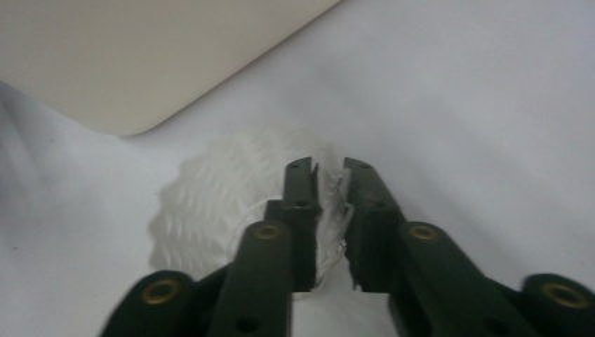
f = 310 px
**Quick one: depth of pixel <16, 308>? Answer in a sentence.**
The distance between the lens and pixel <16, 308> is 0.159 meters.

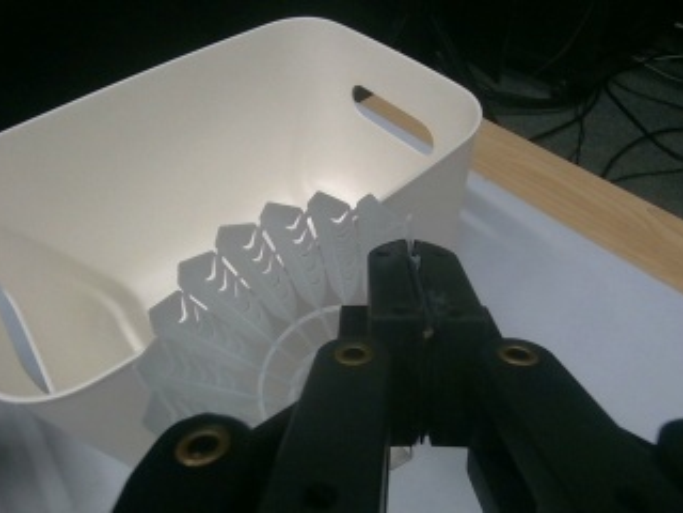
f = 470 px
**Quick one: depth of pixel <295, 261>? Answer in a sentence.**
The distance between the lens and pixel <295, 261> is 0.172 meters.

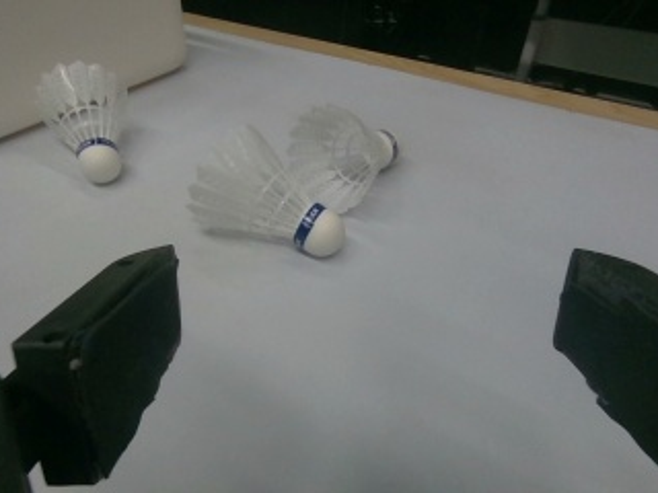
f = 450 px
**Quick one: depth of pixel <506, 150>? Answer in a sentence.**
The distance between the lens and pixel <506, 150> is 0.349 meters.

